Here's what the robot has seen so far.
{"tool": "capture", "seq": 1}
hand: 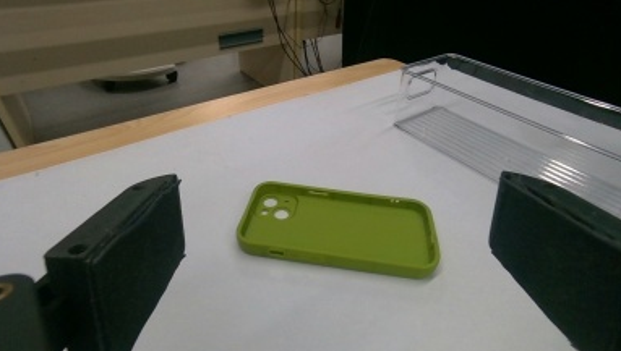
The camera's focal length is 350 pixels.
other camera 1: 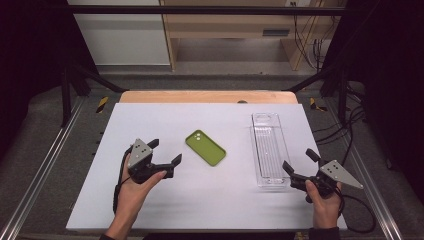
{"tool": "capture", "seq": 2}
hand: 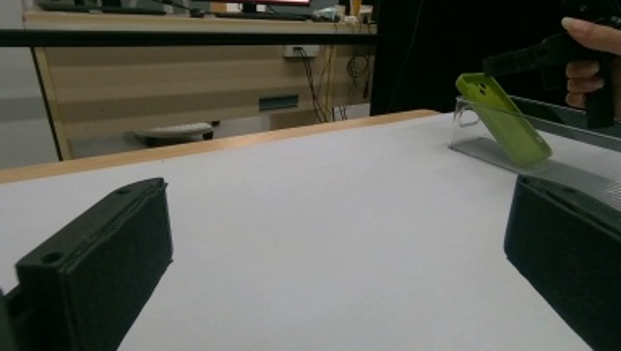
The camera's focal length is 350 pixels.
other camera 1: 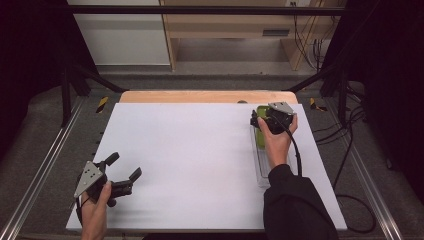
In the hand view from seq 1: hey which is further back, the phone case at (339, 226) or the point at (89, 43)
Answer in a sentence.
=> The point at (89, 43) is deeper.
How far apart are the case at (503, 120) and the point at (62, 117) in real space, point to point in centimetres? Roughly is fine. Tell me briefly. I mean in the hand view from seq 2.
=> Just about 138 centimeters.
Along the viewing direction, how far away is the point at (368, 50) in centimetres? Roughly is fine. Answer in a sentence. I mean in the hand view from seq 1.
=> It's about 147 centimeters away.
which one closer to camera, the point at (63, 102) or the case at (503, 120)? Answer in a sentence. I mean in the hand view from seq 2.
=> It's the case at (503, 120).
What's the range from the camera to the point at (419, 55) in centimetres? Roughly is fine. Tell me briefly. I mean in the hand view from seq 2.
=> Maybe 147 centimeters.
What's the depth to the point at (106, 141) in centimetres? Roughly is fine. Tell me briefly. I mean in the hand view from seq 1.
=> Approximately 42 centimeters.
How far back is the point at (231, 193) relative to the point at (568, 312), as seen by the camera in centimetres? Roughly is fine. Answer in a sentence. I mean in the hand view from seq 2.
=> I'd say 27 centimeters.
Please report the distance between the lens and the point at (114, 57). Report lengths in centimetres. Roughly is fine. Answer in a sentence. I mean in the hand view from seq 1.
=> The point at (114, 57) sits about 125 centimeters away.
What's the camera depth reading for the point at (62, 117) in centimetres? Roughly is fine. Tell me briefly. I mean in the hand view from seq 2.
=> About 122 centimeters from the camera.
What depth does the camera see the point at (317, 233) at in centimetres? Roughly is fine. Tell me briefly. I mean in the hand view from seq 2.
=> 30 centimeters, roughly.
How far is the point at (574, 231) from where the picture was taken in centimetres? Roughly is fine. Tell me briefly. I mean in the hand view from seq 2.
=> About 7 centimeters from the camera.
